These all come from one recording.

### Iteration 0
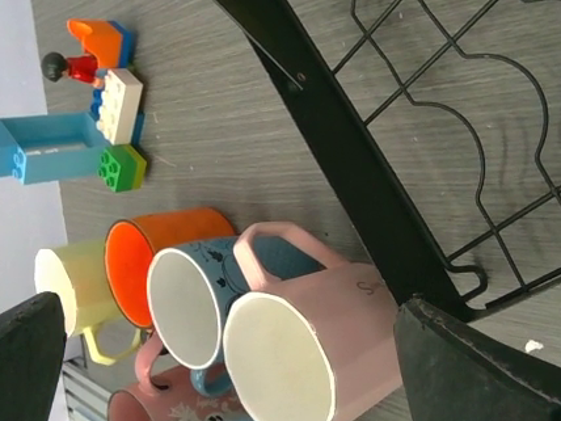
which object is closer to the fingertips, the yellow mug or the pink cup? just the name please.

the pink cup


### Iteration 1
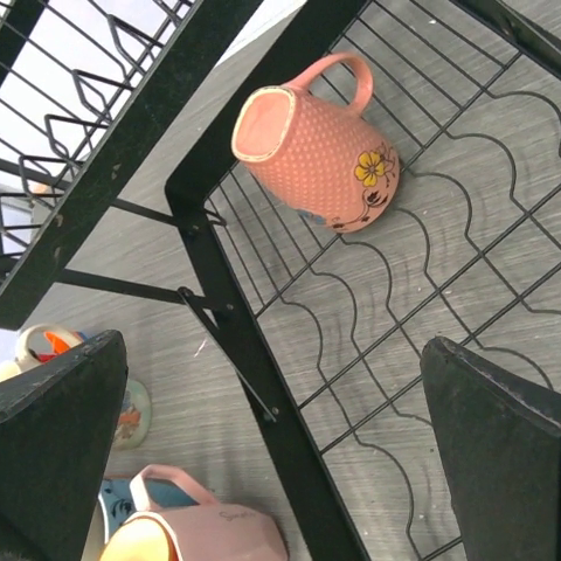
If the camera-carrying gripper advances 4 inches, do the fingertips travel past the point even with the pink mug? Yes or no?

no

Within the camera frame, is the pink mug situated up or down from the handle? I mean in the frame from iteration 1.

down

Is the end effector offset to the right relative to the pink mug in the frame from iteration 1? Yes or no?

no

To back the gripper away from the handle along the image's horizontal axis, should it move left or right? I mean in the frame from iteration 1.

left

